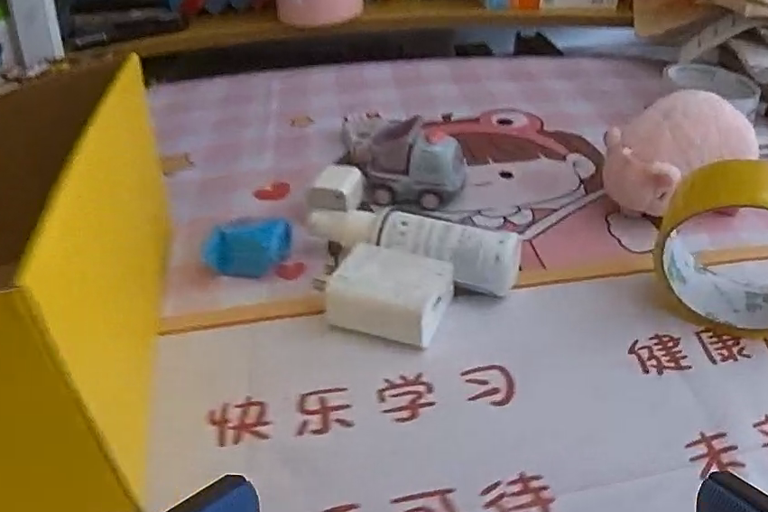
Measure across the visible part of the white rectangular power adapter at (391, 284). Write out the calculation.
True size ≈ 4.3 cm
Edges: (379, 336), (399, 251)
Size in pixels = √((399 - 379)² + (336 - 251)²) = 87 px
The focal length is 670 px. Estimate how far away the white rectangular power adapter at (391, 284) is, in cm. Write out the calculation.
Depth = focal length · true size / size in pixels = 670 · 4.3 / 87 = 33.1 cm
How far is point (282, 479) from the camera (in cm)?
25.3
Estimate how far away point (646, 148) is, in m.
0.367
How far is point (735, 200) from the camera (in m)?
0.293
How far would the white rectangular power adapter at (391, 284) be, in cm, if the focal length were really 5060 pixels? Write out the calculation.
Depth = focal length · true size / size in pixels = 5060 · 4.3 / 87 = 250.1 cm
